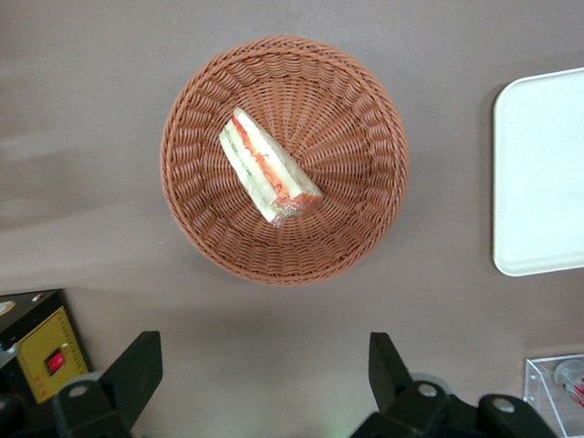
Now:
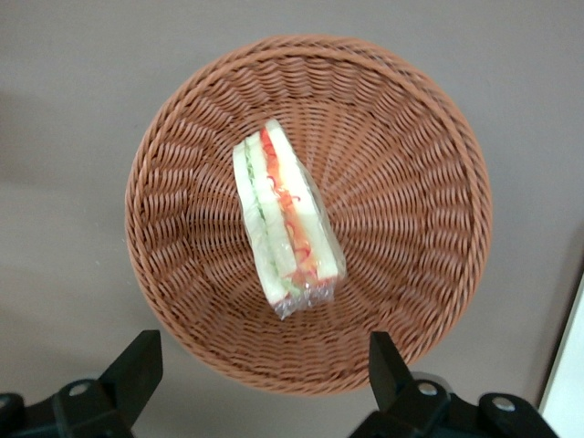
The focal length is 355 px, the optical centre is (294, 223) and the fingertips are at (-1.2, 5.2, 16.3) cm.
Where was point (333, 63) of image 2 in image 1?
[261, 57]
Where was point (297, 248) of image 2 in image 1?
[275, 185]
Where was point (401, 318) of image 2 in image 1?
[370, 209]
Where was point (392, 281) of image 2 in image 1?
[358, 187]
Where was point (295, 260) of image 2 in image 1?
[274, 192]
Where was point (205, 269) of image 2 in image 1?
[231, 222]
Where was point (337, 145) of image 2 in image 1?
[286, 108]
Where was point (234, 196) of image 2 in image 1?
[231, 167]
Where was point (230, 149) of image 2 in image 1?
[217, 136]
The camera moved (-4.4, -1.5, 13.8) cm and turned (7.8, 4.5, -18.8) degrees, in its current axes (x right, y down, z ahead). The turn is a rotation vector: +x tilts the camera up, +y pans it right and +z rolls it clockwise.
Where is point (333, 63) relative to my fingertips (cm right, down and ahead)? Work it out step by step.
In image 1: (261, 57)
Lens distortion: small
With the camera's turn undone = (261, 57) rotated by (-7.8, -4.5, 18.8) degrees = (281, 105)
Shift in x = 281 − 333 = -52 px
Pixels from centre = 281 − 294 = -13 px
Depth = (focal length × move right − pixels from centre × move ahead) ÷ shift = (355 × (-4.4) − (-13) × 13.8) ÷ (-52) = (-1562 − (-179.4)) ÷ (-52) = -1382.6 ÷ (-52) = 26.6 cm
Right of the camera ≈ 2.9 cm
Down from the camera ≈ -12.1 cm
Offset = (right, down, depth) − fingertips = (2.9, -12.1, 26.6) − (-1.2, 5.2, 16.3) = (4.1, -17.3, 10.3) cm
Between the fingers? no
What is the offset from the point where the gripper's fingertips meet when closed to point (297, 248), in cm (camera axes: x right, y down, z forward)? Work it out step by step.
In image 1: (275, 185)
Lens distortion: small
With the camera's turn undone = (275, 185) rotated by (-7.8, -4.5, 18.8) degrees = (253, 224)
Shift in x = 253 − 297 = -44 px
Pixels from centre = 253 − 294 = -41 px
Depth = (focal length × move right − pixels from centre × move ahead) ÷ shift = (355 × (-4.4) − (-41) × 13.8) ÷ (-44) = (-1562 − (-565.8)) ÷ (-44) = -996.2 ÷ (-44) = 22.6 cm
Right of the camera = (x − centre x) × depth ÷ focal length = (297 − 294) × 22.6 ÷ 355 = 0.2 cm
Down from the camera = (y − centre y) × depth ÷ focal length = (248 − 223) × 22.6 ÷ 355 = 1.6 cm
Offset = (right, down, depth) − fingertips = (0.2, 1.6, 22.6) − (-1.2, 5.2, 16.3) = (1.4, -3.6, 6.3) cm
Between the fingers? no
